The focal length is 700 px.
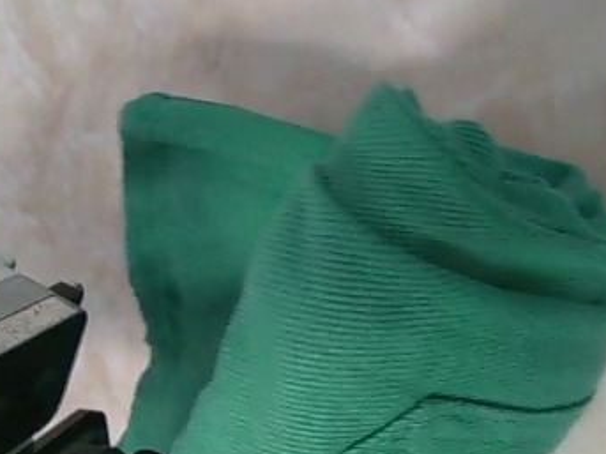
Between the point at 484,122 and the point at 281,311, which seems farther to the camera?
the point at 484,122

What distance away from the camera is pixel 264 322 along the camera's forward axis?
14.0cm

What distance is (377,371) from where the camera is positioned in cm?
12.9

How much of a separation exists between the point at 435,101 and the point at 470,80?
0.048 feet

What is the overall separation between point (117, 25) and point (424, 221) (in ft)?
0.926

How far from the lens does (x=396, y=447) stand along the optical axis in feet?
0.443

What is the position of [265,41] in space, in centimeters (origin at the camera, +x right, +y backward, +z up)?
(-1.4, -28.5, 7.5)

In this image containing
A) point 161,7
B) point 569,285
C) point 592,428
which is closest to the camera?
point 569,285

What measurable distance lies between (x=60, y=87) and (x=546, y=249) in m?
0.343

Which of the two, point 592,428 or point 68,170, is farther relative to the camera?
point 68,170

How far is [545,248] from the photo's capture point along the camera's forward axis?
126 mm

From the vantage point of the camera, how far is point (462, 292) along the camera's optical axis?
12.4 centimetres

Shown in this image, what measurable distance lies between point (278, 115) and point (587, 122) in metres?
0.129

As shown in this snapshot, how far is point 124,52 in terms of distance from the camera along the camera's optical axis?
1.177ft

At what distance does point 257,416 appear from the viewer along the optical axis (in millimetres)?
143

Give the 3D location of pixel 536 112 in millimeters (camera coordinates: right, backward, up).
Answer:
(70, -205, 35)

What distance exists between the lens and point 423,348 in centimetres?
12.7

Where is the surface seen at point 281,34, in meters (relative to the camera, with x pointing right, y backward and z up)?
(-0.008, -0.279, 0.076)

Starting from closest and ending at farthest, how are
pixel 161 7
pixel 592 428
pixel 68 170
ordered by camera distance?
pixel 592 428, pixel 161 7, pixel 68 170

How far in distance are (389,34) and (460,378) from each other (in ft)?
0.486

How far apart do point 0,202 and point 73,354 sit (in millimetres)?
303

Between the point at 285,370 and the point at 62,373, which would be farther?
the point at 62,373

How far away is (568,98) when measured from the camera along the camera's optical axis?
19.7 centimetres
